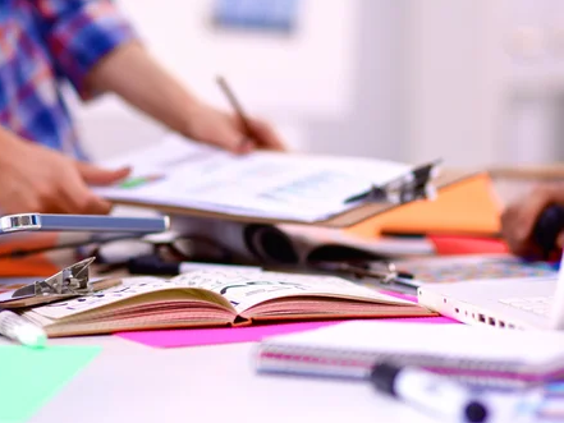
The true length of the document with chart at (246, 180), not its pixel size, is 10.9 inches.
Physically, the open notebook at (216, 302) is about 10.8 inches in length.
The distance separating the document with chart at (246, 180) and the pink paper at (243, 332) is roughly 13.2 inches.
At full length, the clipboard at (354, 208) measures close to 12.2 inches.
